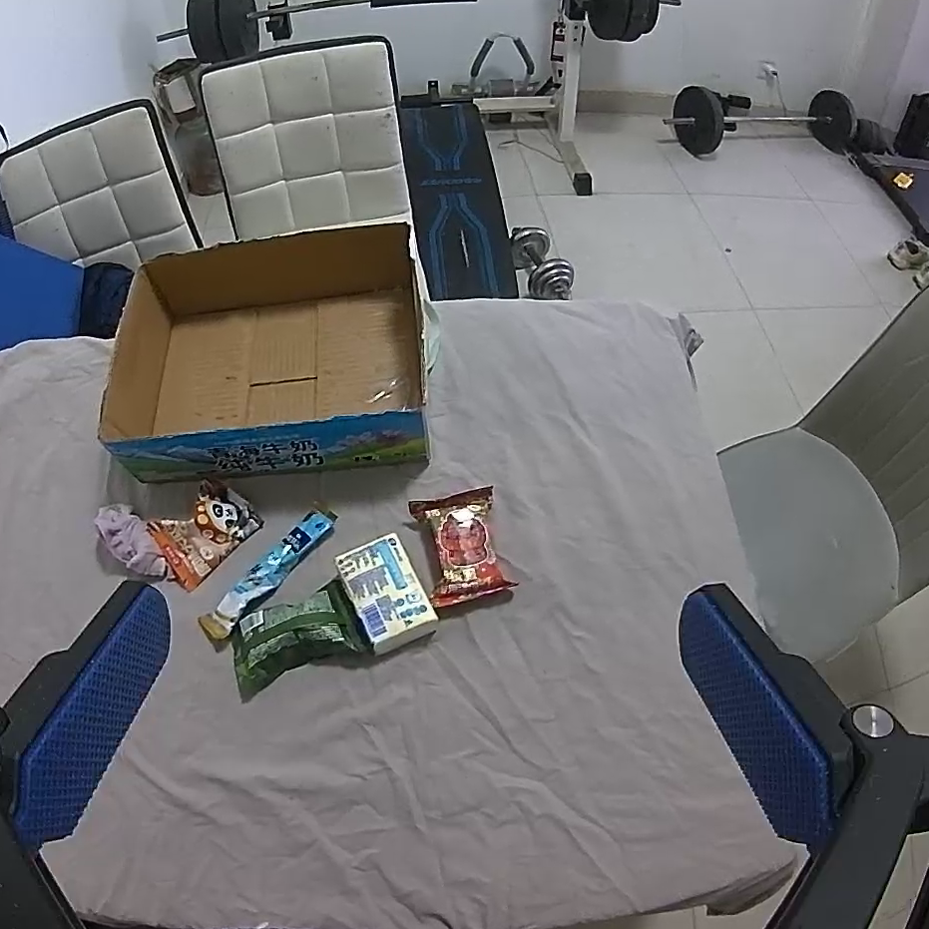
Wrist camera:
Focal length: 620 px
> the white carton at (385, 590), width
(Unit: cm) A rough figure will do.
6 cm
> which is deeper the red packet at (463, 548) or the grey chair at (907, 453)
the grey chair
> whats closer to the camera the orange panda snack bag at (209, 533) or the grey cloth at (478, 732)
the grey cloth
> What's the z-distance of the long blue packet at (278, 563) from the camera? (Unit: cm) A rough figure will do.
59 cm
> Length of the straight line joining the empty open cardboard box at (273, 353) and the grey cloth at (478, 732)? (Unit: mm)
490 mm
